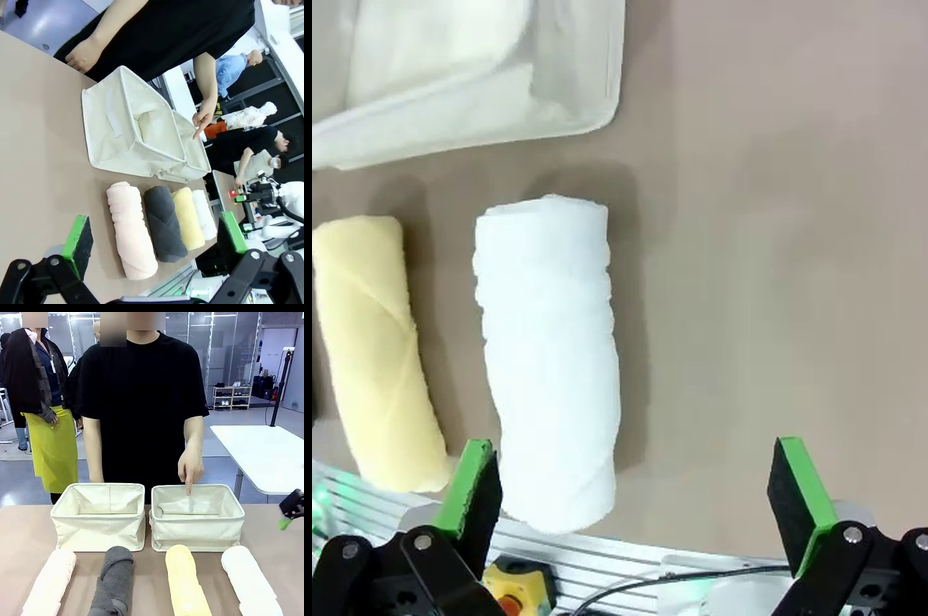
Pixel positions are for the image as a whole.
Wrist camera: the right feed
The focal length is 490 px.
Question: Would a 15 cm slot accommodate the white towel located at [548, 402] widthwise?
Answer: yes

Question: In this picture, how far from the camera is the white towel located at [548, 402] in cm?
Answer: about 27.3 cm

